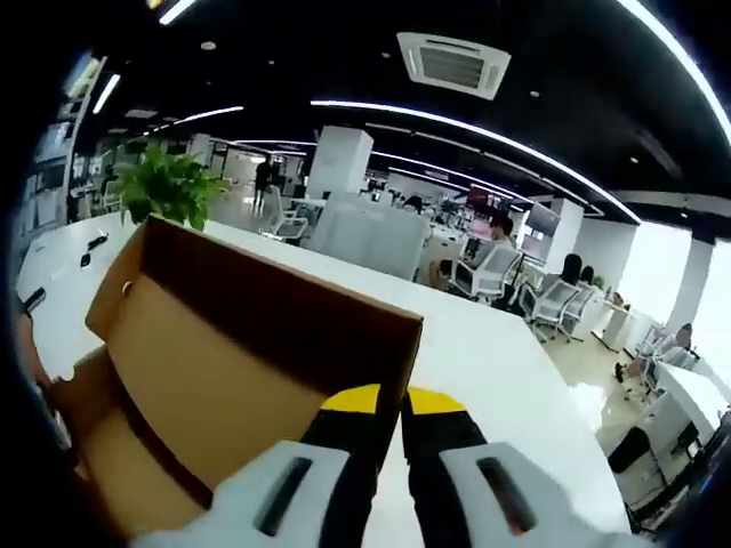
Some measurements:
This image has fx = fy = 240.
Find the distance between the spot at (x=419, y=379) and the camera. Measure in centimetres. The spot at (x=419, y=379) sits about 39.2 cm away.
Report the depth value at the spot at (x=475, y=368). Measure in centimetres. The depth is 46.0 cm.
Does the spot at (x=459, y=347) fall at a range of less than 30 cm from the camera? No
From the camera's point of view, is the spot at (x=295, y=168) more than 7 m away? No
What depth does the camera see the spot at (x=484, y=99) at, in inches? The spot at (x=484, y=99) sits about 85.1 in away.
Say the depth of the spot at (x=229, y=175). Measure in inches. That's 173.7 in.
